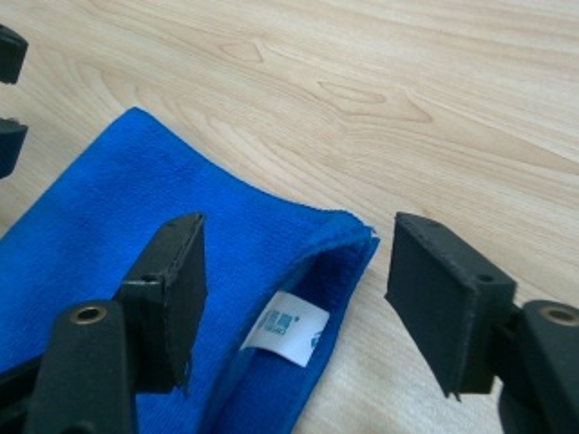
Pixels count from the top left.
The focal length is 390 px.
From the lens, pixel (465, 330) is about 3 in away.
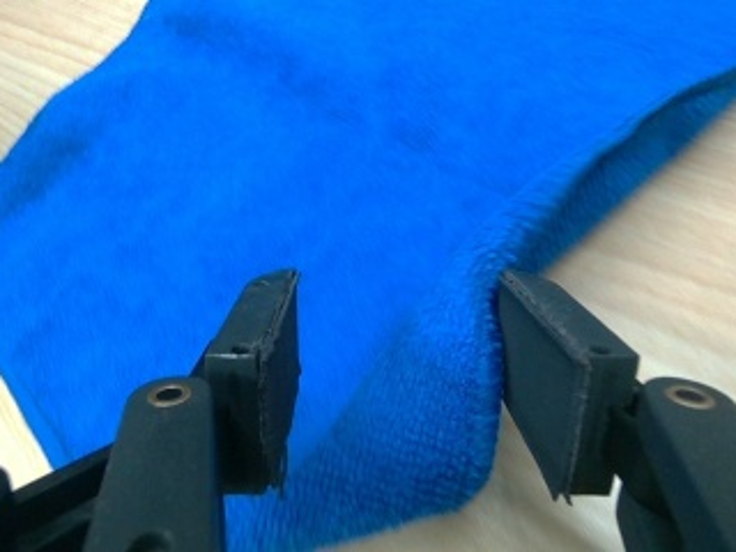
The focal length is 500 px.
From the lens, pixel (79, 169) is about 9 in away.
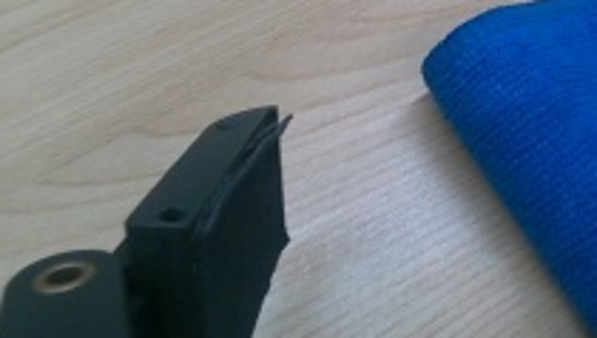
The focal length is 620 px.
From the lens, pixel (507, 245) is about 6 in away.
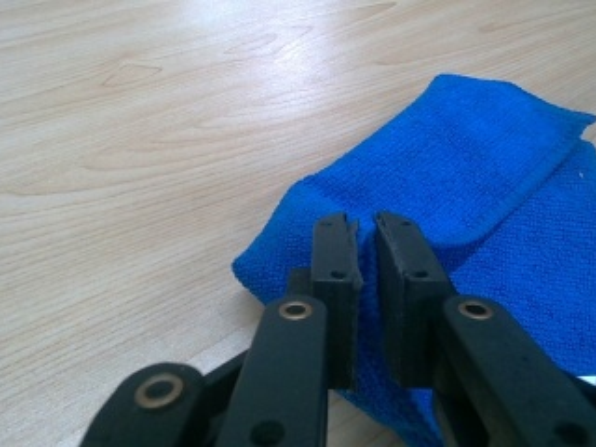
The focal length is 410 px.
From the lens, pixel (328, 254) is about 3 in away.
